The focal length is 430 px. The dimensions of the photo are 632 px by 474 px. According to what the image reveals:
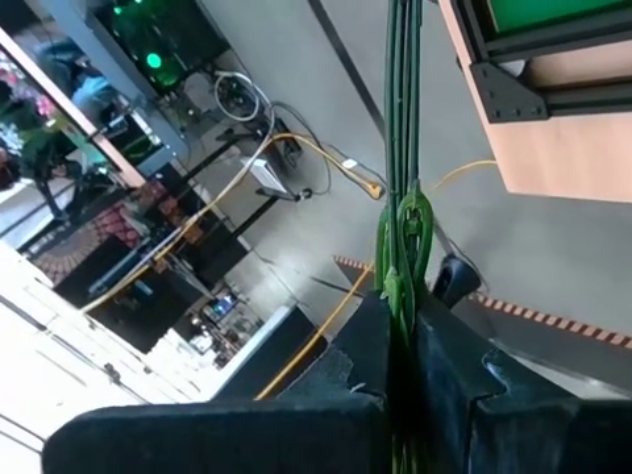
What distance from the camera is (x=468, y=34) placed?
13.67 inches

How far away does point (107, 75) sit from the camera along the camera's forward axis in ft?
7.703

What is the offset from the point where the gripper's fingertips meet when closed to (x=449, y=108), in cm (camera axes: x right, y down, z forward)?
(49.1, -51.3, 148.6)

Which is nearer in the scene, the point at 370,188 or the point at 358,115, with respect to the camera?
the point at 358,115

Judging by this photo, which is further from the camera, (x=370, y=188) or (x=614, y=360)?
(x=370, y=188)

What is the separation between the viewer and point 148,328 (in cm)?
279.2

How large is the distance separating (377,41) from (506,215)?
889 millimetres

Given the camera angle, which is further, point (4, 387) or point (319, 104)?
point (4, 387)

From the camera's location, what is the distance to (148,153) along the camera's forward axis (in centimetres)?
261.3

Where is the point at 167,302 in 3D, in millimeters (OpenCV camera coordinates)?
(-922, 411, 2787)

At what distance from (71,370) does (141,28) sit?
338.8 centimetres

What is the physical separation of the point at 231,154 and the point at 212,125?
0.980 ft

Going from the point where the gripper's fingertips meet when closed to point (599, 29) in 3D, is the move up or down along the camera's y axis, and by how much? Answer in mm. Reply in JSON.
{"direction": "up", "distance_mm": 163}

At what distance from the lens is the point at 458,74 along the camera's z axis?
1.441 metres

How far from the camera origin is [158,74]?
227.4 cm

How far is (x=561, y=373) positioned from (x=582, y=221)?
50.88 inches

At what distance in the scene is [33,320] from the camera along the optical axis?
156.23 inches

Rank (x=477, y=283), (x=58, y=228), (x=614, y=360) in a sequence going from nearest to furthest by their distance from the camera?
(x=614, y=360), (x=477, y=283), (x=58, y=228)

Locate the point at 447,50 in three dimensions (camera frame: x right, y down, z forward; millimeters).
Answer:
(444, -631, 1405)

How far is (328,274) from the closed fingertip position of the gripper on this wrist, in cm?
409.2

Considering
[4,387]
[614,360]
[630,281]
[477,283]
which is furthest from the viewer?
[4,387]

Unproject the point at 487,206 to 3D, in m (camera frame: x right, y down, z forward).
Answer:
(0.761, -0.137, 1.820)

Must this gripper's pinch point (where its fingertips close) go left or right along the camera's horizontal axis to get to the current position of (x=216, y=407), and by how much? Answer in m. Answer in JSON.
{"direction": "left", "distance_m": 0.030}

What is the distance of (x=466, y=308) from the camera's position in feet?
8.516

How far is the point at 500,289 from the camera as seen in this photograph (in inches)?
87.41

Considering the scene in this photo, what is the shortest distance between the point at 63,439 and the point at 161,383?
536.4 centimetres

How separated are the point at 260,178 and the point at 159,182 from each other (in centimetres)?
65.6
